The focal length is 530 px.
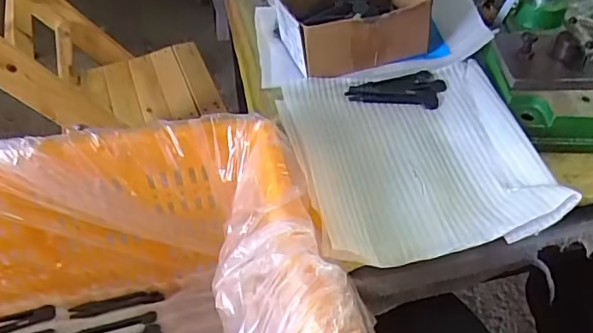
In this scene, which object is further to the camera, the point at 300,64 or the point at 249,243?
the point at 300,64

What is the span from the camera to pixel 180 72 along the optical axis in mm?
1076

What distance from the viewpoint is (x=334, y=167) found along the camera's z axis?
0.485 m

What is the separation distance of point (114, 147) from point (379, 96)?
0.897ft

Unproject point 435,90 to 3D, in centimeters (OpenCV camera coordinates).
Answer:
(15.4, -8.4, 57.8)

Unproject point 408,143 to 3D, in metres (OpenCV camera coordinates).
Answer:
(0.113, -0.022, 0.524)

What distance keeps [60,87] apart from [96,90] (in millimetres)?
256

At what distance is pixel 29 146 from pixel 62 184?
42 mm

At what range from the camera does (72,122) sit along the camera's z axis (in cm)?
84.6

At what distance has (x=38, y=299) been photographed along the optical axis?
1.935 ft

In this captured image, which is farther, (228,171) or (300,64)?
(300,64)

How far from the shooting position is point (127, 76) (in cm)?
105.9

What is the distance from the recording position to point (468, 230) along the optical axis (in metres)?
0.414

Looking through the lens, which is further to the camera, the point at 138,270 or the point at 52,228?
the point at 138,270

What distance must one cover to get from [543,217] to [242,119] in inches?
10.98

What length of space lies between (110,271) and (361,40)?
0.377 m

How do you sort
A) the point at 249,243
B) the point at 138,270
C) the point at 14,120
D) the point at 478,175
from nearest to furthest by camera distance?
the point at 249,243 → the point at 478,175 → the point at 138,270 → the point at 14,120

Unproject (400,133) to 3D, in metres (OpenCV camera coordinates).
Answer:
(0.107, -0.033, 0.536)

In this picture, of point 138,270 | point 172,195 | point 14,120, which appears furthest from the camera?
point 14,120

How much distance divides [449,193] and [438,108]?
12.8 centimetres

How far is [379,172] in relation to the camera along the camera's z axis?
0.490m

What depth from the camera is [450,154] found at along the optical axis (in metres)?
0.508

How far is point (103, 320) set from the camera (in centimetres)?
57.7
